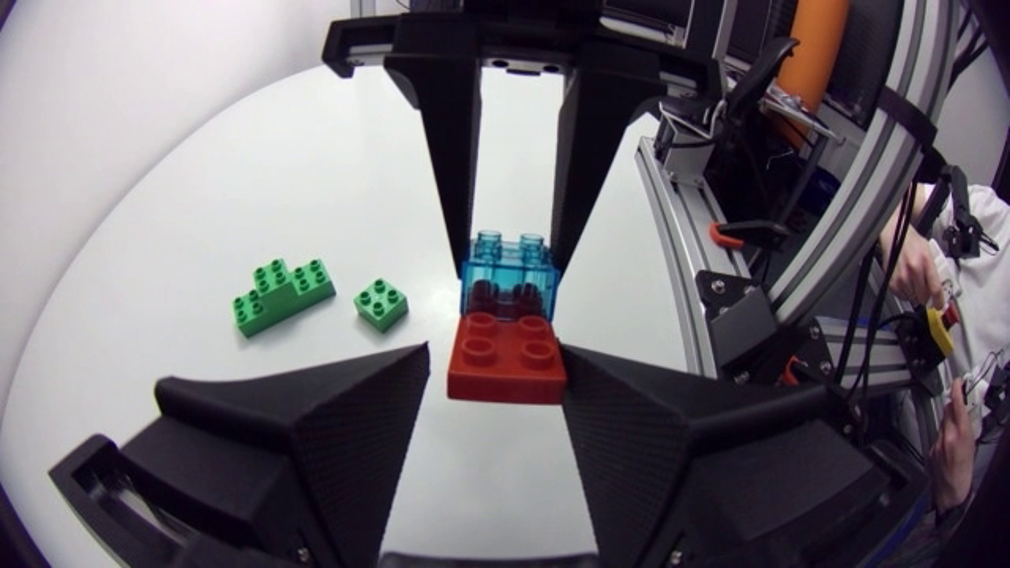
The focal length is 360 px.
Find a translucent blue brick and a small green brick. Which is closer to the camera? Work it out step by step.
Translucent blue brick: at (510, 273), depth ~ 11.9 cm
Small green brick: at (381, 302), depth ~ 27.0 cm
Comparison: 11.9 < 27.0
Closer to the camera: translucent blue brick
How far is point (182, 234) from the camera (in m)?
0.336
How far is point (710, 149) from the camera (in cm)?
37.2
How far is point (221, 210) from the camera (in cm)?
36.8
